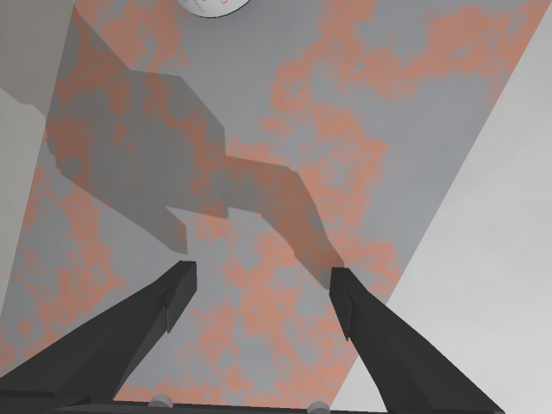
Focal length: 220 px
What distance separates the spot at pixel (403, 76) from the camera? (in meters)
0.122 meters.

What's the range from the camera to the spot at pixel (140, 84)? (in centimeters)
15.9 centimeters.

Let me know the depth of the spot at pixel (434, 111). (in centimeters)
11.9 centimeters.

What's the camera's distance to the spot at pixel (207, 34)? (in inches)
5.7 inches.

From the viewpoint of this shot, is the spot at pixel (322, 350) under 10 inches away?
Yes.

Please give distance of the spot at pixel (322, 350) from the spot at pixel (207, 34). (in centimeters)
22.0 centimeters.

